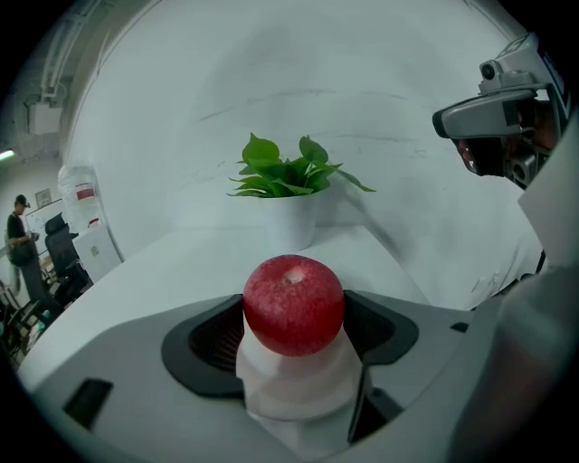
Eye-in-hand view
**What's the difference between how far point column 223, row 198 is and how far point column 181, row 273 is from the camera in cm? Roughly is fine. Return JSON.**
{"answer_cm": 14}

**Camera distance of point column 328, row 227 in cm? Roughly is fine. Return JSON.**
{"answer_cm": 33}

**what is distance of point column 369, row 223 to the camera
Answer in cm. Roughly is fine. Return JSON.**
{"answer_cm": 32}

